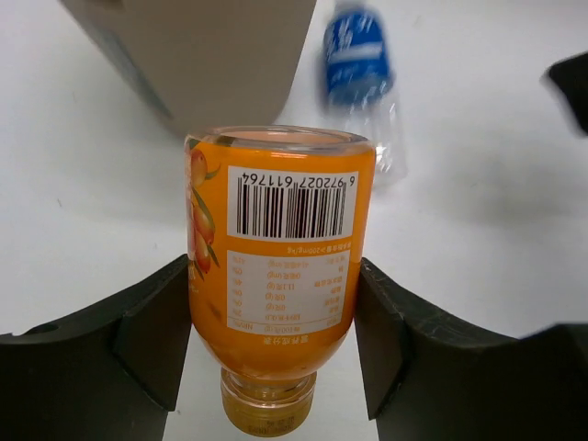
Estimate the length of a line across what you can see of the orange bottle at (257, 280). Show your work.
Actual size ≈ 5.5 cm
Edge pixels: (189, 282), (357, 279)
Size in the image = √((357 − 189)² + (282 − 279)²) = 168 px
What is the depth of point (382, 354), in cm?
9.7
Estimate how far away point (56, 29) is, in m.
0.382
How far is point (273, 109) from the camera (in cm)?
31.8
